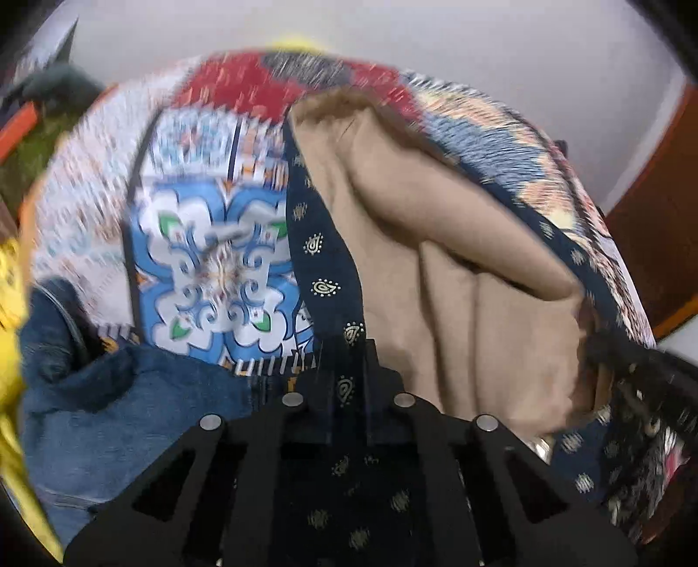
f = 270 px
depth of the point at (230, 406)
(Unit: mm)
Around 135 millimetres.
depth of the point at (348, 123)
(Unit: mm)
Around 175 millimetres.
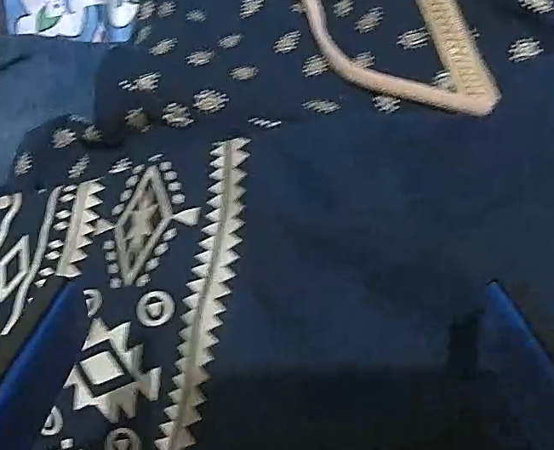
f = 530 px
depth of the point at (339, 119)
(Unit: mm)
Around 181 millimetres.
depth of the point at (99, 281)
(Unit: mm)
Around 177 millimetres.
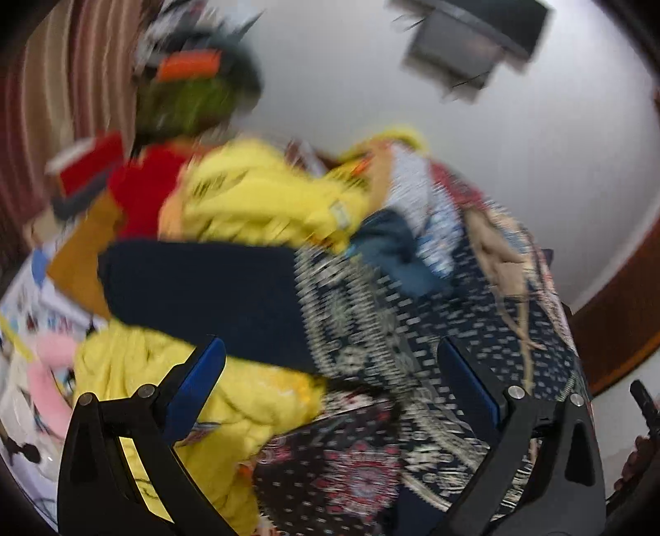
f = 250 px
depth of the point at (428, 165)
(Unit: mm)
Around 555 millimetres.
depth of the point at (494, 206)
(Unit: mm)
Around 656 millimetres.
